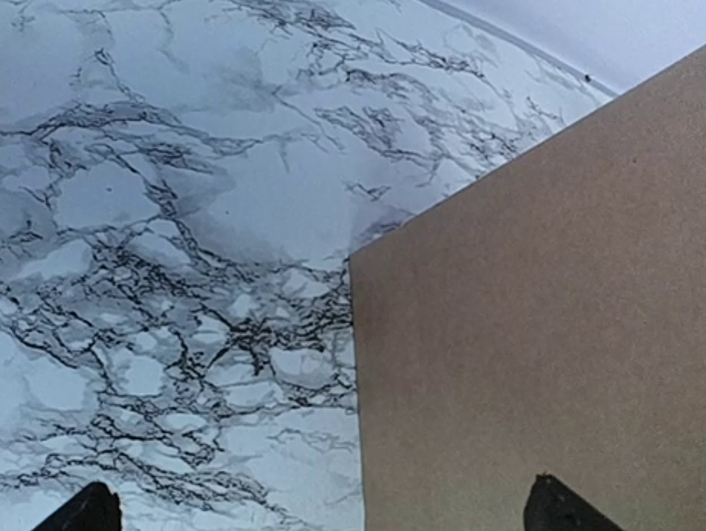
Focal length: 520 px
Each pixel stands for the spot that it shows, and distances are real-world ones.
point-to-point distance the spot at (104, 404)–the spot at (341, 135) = 9.1 inches
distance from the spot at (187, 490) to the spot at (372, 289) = 6.0 inches
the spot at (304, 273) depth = 12.1 inches
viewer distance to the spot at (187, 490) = 9.4 inches
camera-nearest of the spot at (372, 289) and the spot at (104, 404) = the spot at (104, 404)
